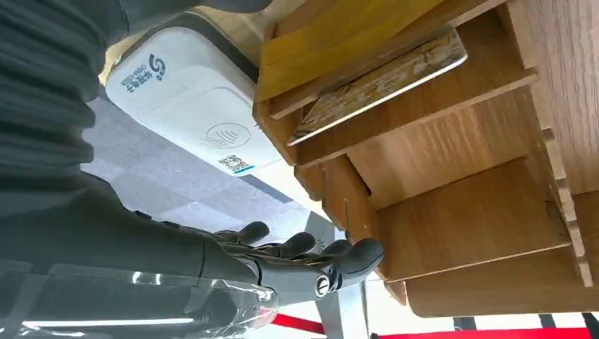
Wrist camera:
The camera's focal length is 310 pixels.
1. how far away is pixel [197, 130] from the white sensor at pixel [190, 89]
3.8 cm.
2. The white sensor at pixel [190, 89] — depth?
17.8 cm.
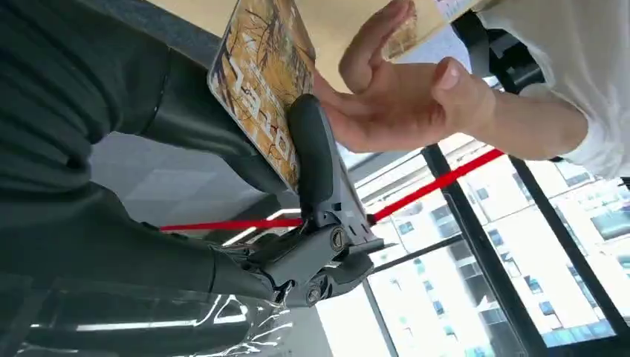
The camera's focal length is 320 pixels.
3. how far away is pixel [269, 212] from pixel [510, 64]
272.0 cm.
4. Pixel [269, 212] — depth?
339.5 cm.
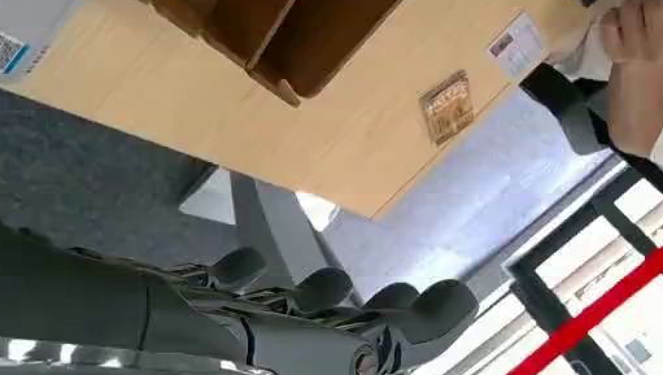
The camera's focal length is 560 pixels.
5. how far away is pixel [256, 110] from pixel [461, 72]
22.5 cm.
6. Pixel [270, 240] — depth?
143.4 cm.
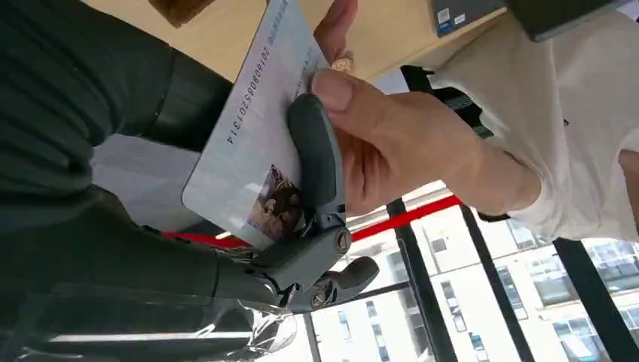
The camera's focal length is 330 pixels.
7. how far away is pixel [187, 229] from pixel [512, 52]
353.1 cm.
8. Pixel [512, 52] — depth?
54.7 cm.
